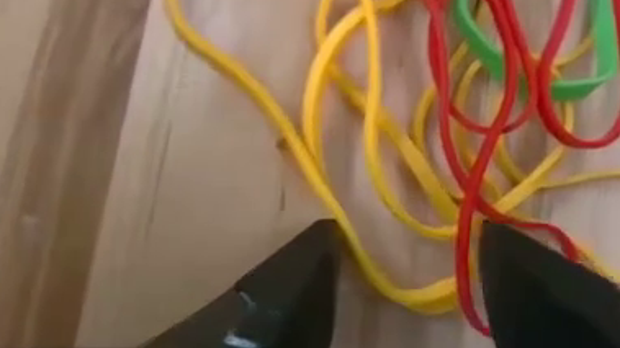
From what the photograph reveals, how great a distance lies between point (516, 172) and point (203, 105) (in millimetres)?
72

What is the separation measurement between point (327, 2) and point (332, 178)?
0.04m

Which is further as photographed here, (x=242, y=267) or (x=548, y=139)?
(x=548, y=139)

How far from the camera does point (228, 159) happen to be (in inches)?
4.09

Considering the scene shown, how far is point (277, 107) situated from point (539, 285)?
0.06 m

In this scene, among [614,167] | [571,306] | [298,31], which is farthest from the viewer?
[614,167]

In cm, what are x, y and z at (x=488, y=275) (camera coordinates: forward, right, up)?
(9.5, 3.3, -1.9)

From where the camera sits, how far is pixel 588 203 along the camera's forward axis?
12.8 cm

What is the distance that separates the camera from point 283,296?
2.89 inches

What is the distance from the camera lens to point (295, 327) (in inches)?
2.74

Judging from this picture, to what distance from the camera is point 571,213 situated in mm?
126

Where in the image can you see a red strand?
(468, 286)

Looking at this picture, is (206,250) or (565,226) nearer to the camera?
(206,250)

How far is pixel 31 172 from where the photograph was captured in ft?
0.31

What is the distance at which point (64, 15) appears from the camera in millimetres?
98

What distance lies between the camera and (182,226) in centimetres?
10.1

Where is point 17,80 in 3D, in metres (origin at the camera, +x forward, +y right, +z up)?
(0.095, -0.049, 0.016)

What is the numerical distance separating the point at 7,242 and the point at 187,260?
0.03 metres
